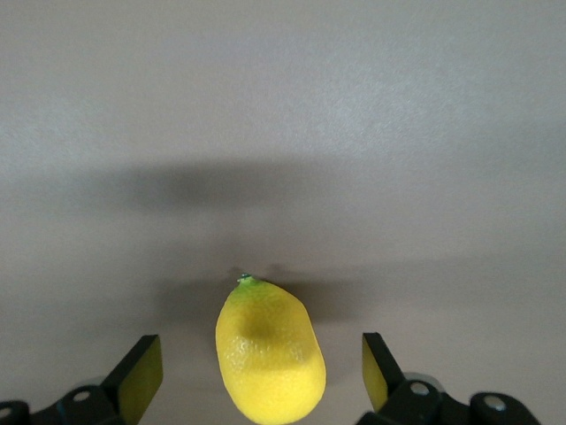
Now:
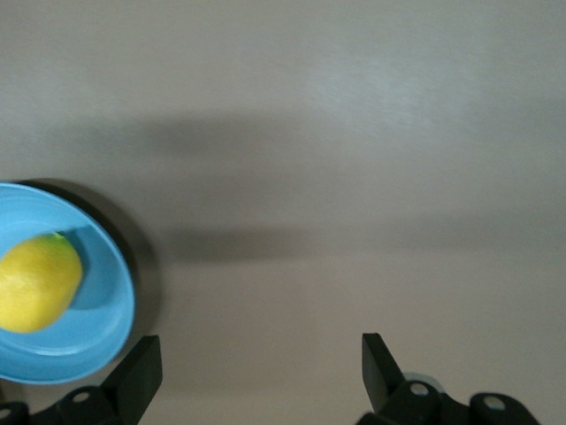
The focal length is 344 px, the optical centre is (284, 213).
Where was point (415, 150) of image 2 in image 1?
[274, 73]
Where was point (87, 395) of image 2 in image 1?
on the gripper
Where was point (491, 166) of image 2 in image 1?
[388, 91]
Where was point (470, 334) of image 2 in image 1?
[397, 344]
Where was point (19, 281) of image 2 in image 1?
out of view
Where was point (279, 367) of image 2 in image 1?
hidden
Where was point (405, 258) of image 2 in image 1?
[285, 233]
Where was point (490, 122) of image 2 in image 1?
[376, 25]
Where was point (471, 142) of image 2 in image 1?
[354, 57]
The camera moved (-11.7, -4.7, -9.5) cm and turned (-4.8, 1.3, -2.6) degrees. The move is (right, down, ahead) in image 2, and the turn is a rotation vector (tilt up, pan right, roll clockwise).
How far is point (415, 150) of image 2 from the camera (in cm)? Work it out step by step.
Same point in image 1: (274, 73)
Lens distortion: small
With the camera's turn undone = (274, 73) rotated by (4.8, -1.3, 2.6) degrees = (273, 38)
Parallax in x = 273 − 415 = -142 px
Pixels from centre = 273 − 284 = -11 px
Depth = (focal length × move right − pixels from centre × move ahead) ÷ parallax = (344 × (-11.7) − (-11) × (-9.5)) ÷ (-142) = (-4024.8 − 104.5) ÷ (-142) = -4129.3 ÷ (-142) = 29.1 cm
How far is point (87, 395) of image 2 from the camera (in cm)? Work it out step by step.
Same point in image 1: it moves with the camera, so can't triangulate
Depth by eye ≈ 10.3 cm
